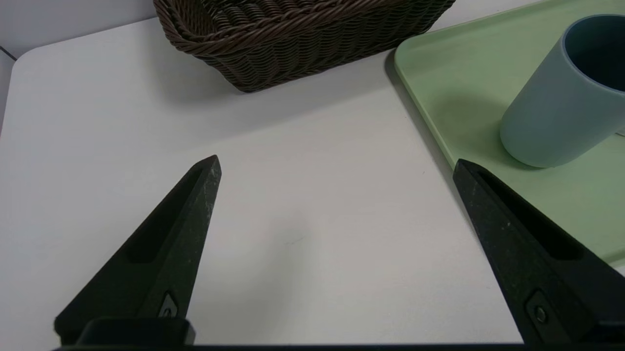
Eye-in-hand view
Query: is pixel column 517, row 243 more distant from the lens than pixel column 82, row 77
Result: no
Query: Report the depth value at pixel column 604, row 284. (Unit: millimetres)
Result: 67
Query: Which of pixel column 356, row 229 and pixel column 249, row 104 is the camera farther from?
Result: pixel column 249, row 104
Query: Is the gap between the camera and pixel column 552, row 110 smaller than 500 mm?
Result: yes
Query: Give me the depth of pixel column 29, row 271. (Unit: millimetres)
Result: 269
